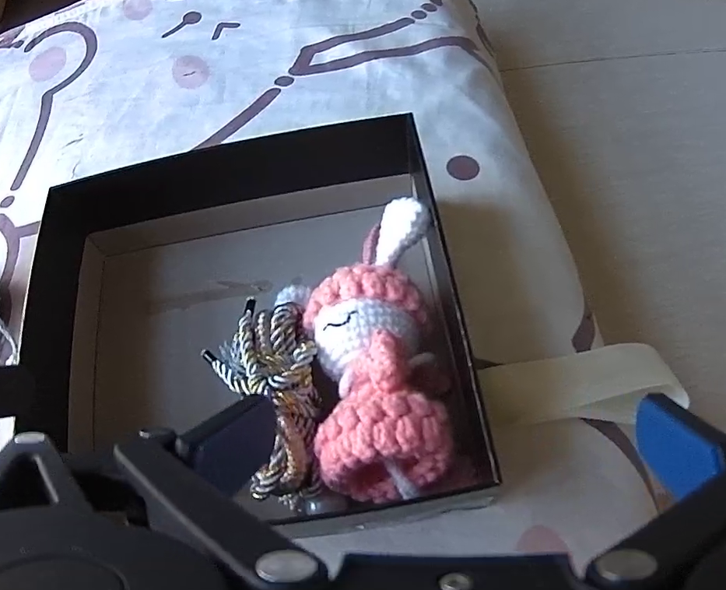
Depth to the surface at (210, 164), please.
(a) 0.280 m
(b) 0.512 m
(a)
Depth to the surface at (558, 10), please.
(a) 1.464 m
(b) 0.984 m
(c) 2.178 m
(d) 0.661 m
(d)
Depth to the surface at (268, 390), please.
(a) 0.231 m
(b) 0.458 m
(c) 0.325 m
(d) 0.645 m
(a)
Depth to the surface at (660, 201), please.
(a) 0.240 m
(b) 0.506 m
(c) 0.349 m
(b)
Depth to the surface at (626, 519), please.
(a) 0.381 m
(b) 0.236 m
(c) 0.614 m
(b)
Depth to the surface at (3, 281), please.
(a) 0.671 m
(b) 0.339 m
(b)
